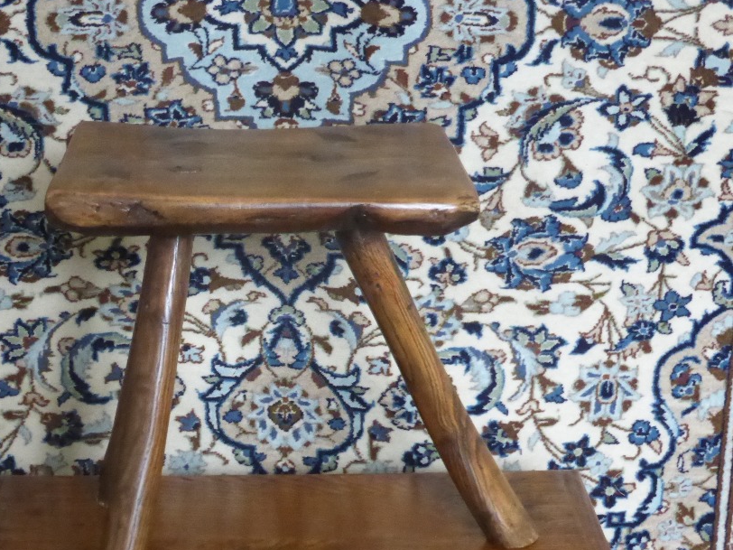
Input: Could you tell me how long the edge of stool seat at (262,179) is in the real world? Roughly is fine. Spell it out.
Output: thirty-one centimetres
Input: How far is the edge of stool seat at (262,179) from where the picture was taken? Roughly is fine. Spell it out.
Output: one hundred six centimetres
